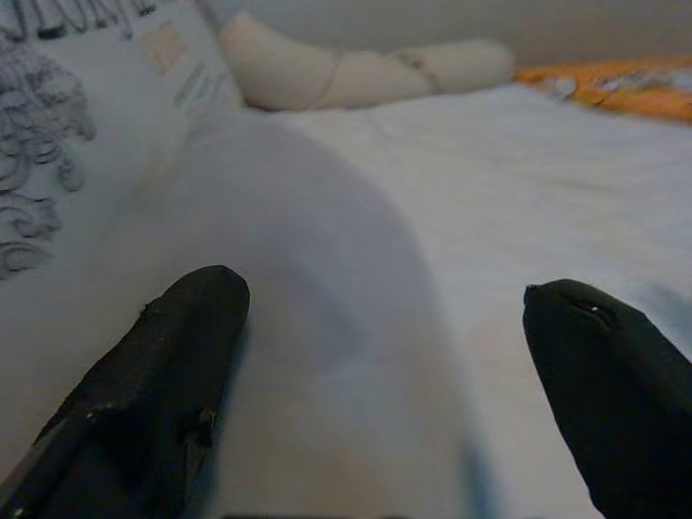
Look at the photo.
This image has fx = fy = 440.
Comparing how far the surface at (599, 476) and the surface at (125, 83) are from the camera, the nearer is the surface at (599, 476).
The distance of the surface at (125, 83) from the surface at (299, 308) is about 37.6 cm.
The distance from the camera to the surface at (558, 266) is 47.7 cm.
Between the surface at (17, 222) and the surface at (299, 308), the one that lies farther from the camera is the surface at (17, 222).
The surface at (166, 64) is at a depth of 52.4 cm.
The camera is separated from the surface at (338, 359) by 12.2 cm.
